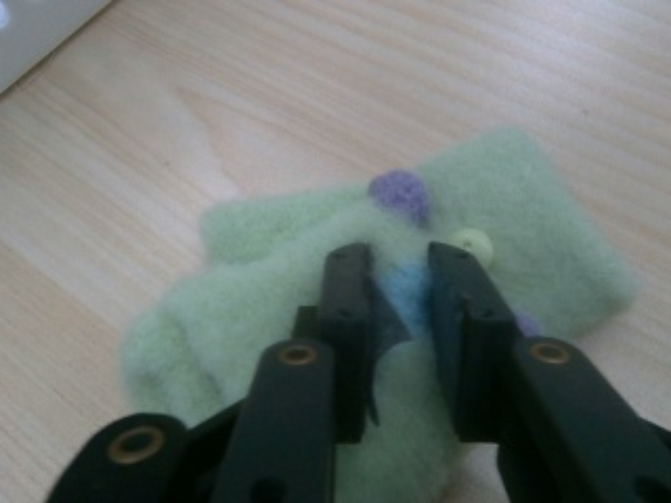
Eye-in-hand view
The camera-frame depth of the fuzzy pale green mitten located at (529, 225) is 99 mm.
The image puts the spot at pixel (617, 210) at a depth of 122 mm.
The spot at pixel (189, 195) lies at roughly 137 mm from the camera.
